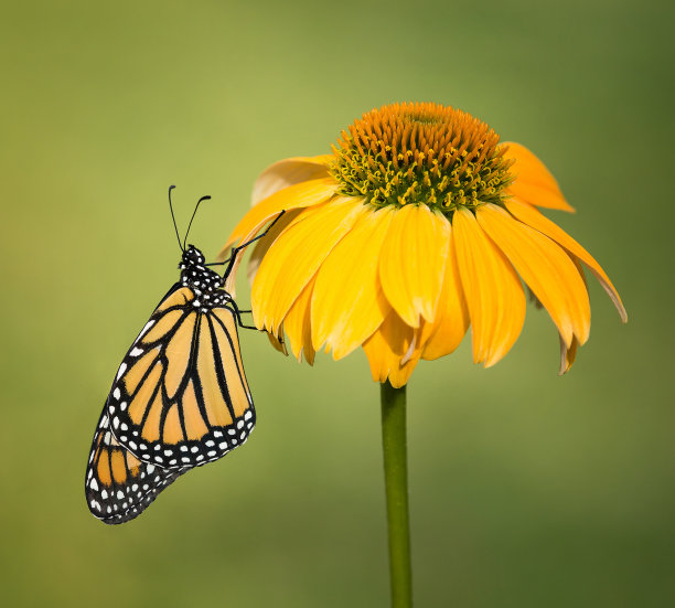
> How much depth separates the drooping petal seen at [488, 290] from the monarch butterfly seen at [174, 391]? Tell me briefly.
The monarch butterfly seen at [174, 391] is farther by 4.8 cm.
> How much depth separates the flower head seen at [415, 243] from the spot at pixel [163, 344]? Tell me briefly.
The spot at pixel [163, 344] is farther by 4.9 cm.
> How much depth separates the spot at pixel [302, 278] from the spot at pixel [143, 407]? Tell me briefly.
The spot at pixel [143, 407] is farther by 4.1 cm.
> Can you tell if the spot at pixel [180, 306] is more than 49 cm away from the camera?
Nope.
